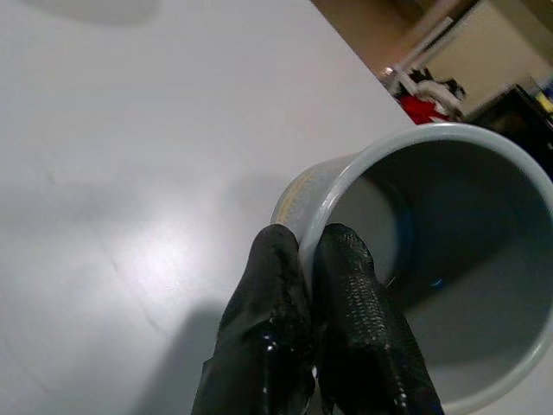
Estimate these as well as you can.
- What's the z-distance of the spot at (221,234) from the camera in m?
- 0.214 m.
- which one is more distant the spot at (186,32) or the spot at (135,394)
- The spot at (186,32).
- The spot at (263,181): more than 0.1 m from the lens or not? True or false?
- True.
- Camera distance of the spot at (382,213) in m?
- 0.165 m.
